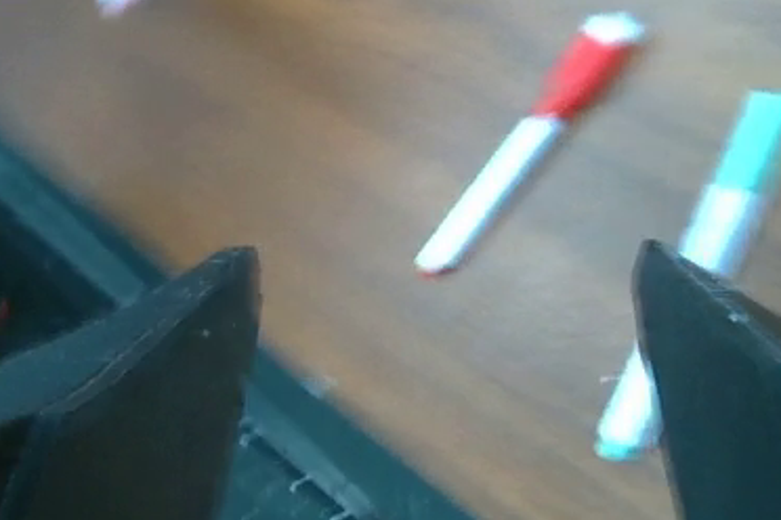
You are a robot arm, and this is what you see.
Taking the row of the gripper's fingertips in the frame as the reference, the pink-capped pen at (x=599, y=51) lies above it.
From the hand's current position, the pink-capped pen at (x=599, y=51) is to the right.
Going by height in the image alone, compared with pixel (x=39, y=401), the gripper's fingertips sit higher.
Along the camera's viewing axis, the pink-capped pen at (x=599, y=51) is 267 mm out.
